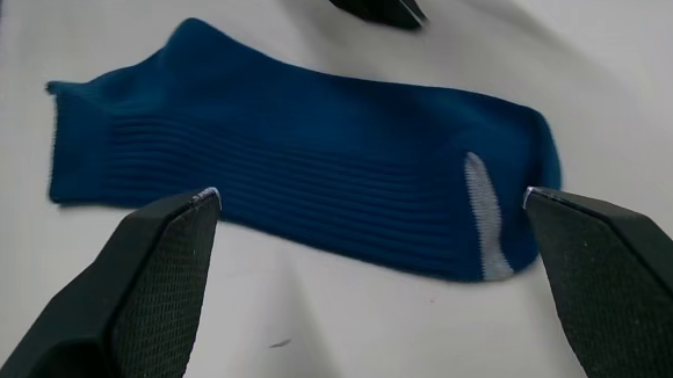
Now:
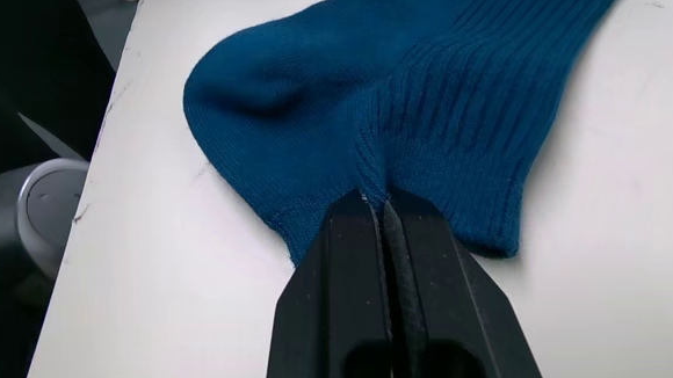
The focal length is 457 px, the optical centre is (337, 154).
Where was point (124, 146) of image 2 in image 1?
[1, 188]
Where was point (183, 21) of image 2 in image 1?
[36, 93]
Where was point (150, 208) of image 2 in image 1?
[29, 223]
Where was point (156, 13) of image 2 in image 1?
[11, 90]
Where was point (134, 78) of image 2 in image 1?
[1, 140]
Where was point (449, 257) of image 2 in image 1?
on the gripper
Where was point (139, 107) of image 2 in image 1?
[9, 159]
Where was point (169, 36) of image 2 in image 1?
[26, 106]
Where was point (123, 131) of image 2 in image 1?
out of view
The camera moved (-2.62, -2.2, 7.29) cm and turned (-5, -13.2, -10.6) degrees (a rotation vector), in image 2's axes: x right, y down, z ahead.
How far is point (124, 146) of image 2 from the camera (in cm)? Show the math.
Match in image 1: (1, 188)
Lens distortion: small
With the camera's turn undone = (1, 188) rotated by (5, 13.2, 10.6) degrees = (144, 101)
Shift in y = 101 − 146 = -45 px
Pixels from centre = 101 − 154 = -53 px
Depth = (focal length × move down − pixels from centre × move ahead) ÷ shift = (457 × (-2.2) − (-53) × 7.29) ÷ (-45) = (-1005.4 − (-386.37)) ÷ (-45) = -619.03 ÷ (-45) = 13.8 cm
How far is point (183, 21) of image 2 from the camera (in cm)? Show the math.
Match in image 1: (36, 93)
Lens distortion: small
With the camera's turn undone = (36, 93) rotated by (5, 13.2, 10.6) degrees = (182, 20)
Shift in x = 182 − 183 = -1 px, too small to triangulate
Estimated depth ≈ 16.5 cm
